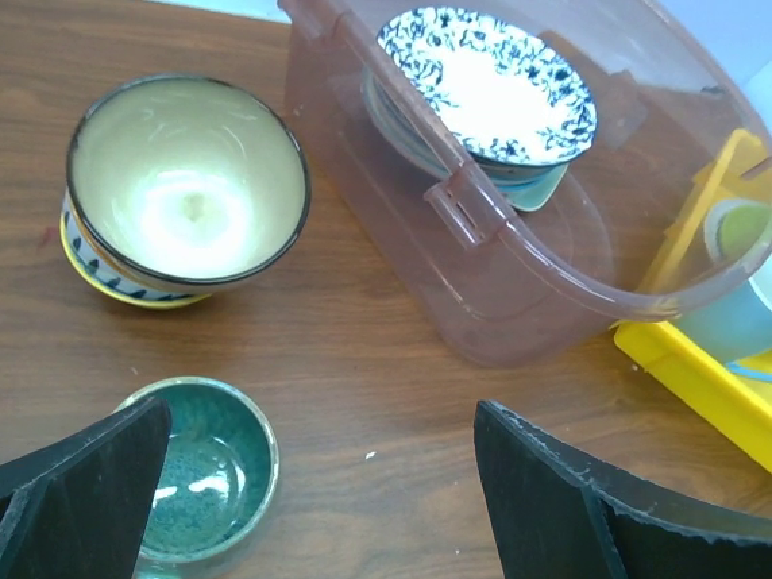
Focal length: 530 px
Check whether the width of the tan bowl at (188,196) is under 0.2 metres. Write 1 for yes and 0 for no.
1
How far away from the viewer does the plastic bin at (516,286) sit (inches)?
12.6
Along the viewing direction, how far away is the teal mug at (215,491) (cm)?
32.6
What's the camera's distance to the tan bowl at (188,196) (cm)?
33.7
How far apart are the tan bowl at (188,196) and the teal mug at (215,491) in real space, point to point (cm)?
18.8
